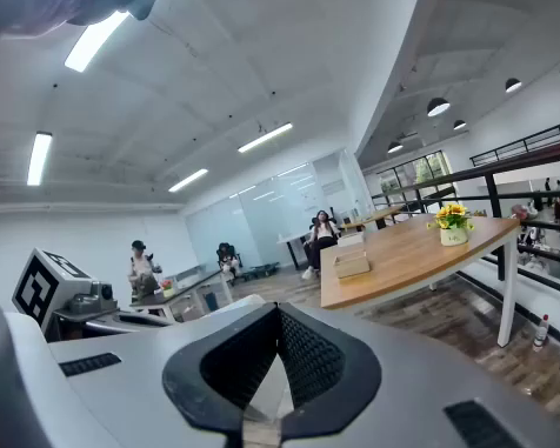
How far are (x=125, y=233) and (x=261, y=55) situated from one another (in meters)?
4.762

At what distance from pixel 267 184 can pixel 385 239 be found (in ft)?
12.103

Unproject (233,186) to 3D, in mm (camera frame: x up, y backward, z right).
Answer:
(1021, -4674, -1266)

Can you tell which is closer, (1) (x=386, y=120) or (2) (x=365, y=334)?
(2) (x=365, y=334)

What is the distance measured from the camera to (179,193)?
4936mm

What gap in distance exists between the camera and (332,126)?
12.898 ft

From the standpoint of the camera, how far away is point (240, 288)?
3.848 metres

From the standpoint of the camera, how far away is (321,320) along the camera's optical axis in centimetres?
8.3

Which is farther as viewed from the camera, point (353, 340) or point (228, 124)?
point (228, 124)

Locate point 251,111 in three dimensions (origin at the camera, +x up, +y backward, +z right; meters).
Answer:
(2.457, -3.424, -0.625)

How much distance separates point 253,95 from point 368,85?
2.184 metres

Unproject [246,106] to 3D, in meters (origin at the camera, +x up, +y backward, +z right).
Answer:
(2.459, -3.250, -0.699)

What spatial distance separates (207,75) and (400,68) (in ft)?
8.916

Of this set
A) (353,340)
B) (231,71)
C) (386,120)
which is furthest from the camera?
(386,120)

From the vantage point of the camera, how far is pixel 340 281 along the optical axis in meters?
0.806

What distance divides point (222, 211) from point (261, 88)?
10.522ft

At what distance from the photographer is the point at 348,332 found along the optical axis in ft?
0.231

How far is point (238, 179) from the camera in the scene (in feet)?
15.185

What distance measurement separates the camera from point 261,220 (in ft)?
14.971

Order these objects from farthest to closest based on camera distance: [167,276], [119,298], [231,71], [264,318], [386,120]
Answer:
[386,120] > [167,276] > [119,298] > [231,71] > [264,318]

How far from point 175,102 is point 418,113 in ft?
22.342

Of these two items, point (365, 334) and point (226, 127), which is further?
point (226, 127)

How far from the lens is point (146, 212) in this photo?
4206 mm
